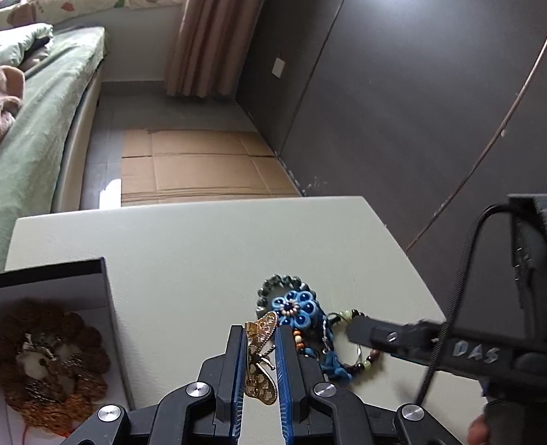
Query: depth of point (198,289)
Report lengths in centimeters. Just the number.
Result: 22.8
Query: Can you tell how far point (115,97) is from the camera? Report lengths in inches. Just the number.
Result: 54.8
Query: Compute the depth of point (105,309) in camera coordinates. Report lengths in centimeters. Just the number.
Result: 18.1
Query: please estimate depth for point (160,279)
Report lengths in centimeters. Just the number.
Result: 22.3
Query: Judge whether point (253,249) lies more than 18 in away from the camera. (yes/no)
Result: No
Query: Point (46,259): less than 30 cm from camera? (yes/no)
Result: Yes
